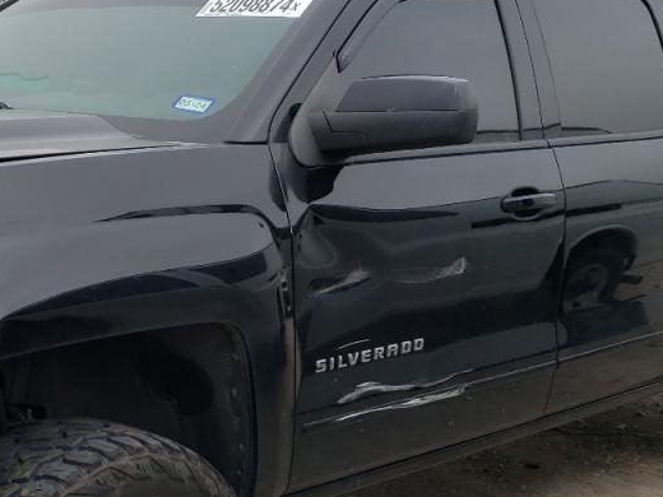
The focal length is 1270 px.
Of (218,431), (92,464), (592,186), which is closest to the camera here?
(92,464)

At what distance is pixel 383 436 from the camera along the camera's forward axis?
3339 millimetres

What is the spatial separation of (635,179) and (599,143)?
6.9 inches

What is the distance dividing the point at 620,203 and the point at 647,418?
91.5 inches

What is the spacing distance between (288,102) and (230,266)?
20.4 inches

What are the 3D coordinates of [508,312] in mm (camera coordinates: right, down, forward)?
(487, 182, 3655)

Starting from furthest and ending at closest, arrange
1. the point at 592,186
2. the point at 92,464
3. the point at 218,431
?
the point at 592,186 → the point at 218,431 → the point at 92,464

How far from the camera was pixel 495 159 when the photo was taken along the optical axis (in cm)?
367

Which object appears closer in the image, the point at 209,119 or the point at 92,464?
the point at 92,464

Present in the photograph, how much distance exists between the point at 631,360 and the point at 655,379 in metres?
0.30

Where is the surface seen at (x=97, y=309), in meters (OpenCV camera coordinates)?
(-0.46, 0.12, 2.49)

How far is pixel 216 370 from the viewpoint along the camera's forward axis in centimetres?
288

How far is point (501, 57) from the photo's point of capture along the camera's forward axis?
3856 millimetres

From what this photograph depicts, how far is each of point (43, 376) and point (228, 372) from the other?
16.7 inches

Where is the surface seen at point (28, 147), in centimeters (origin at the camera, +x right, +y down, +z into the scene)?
(-66, -22, 270)

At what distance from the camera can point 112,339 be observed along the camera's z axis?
9.02ft

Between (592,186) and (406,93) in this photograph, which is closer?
(406,93)

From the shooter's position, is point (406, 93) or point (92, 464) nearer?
point (92, 464)

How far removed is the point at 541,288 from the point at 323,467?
0.95 meters

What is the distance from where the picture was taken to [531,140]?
12.7 ft

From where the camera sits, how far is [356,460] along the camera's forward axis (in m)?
3.30

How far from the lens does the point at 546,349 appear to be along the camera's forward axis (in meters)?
3.84

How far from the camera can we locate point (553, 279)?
3.82 meters
